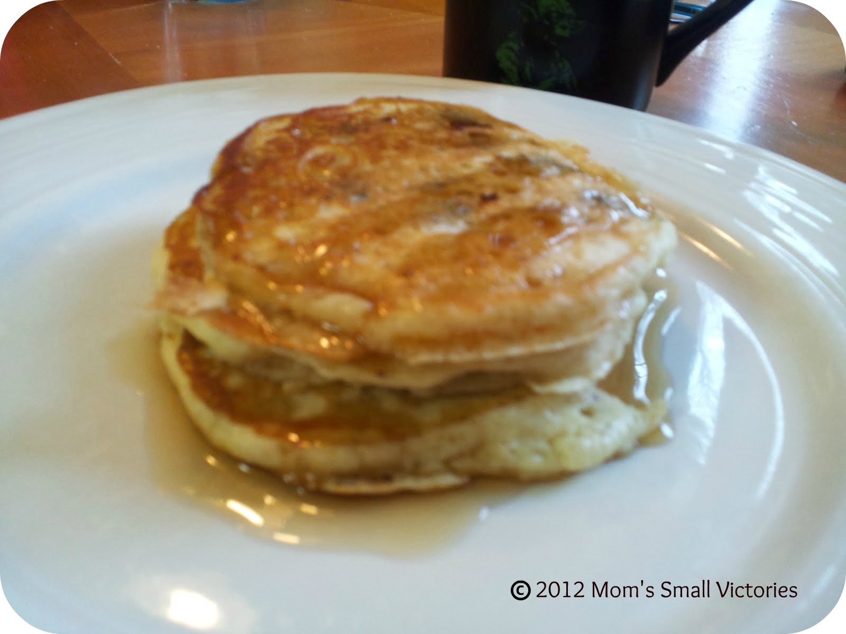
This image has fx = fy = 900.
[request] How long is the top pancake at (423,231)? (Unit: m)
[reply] 0.104 m.
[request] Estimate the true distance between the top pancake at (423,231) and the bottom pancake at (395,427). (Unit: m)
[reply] 0.043 m.
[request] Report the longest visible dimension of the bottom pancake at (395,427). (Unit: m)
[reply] 0.097 m.
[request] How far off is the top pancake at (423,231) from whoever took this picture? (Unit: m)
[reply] 0.197 m.
